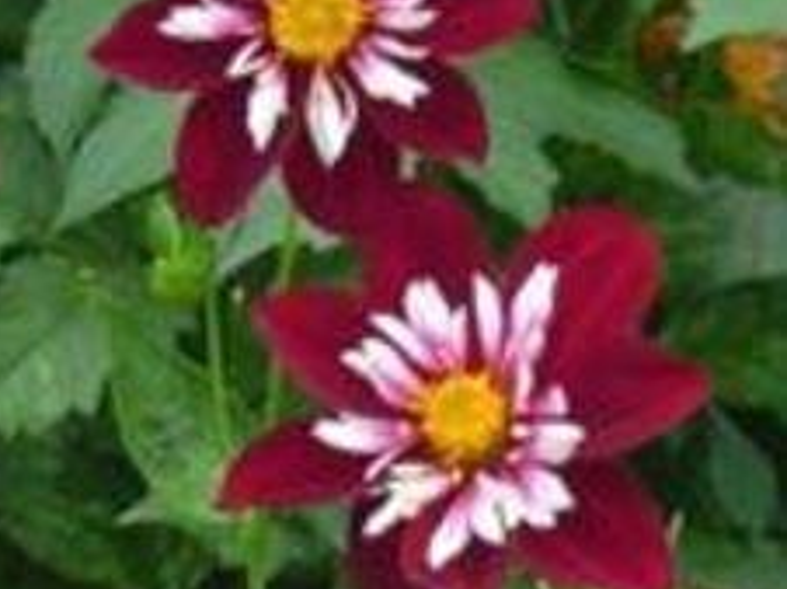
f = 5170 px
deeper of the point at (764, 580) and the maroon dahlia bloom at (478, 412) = The point at (764, 580).
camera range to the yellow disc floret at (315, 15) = 1.027 metres.
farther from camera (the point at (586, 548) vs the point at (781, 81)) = The point at (781, 81).
